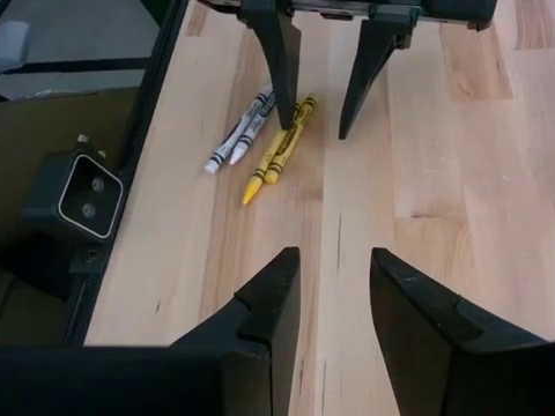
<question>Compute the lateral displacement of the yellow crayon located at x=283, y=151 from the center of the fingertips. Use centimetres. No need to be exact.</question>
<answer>3 left</answer>
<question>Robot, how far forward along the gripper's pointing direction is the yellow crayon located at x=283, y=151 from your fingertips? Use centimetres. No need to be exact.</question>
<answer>16</answer>
